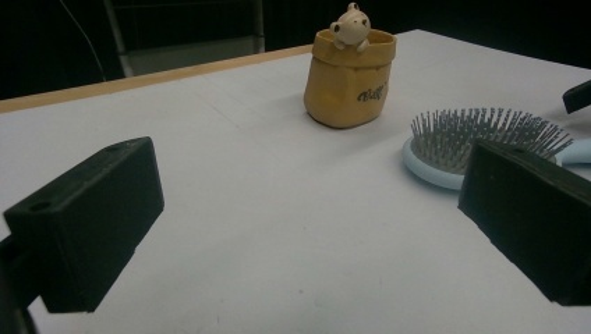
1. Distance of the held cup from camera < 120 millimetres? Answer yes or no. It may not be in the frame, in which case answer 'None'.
None
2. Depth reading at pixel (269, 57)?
490 millimetres
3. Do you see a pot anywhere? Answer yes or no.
yes
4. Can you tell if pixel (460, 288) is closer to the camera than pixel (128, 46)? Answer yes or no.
yes
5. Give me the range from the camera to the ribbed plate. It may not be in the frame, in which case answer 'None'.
None
